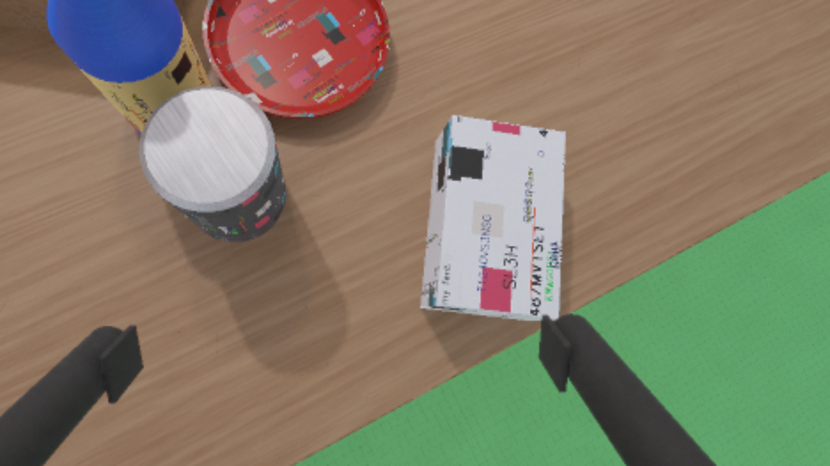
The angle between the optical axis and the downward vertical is 15°.
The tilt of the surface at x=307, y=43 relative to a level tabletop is 0°.
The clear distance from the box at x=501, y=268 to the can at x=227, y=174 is 11.2cm.
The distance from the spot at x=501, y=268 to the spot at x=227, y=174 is 18.7cm.
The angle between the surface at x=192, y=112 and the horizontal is 0°.
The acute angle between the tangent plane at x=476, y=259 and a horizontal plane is 0°.
